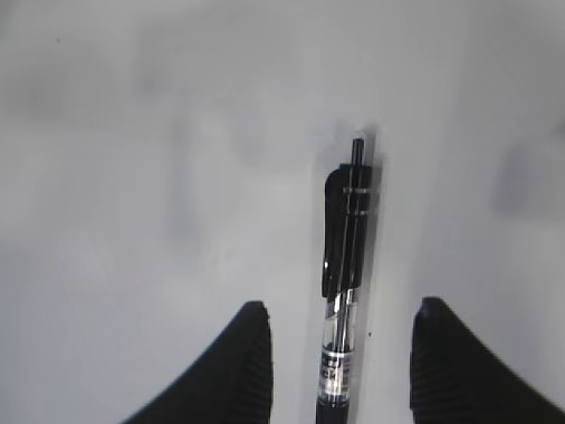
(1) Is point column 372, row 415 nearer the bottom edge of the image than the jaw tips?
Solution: yes
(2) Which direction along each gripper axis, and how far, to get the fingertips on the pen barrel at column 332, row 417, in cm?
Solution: 0.1 cm left, 8.0 cm down, 4.8 cm forward
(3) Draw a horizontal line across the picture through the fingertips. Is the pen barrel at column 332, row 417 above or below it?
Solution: below
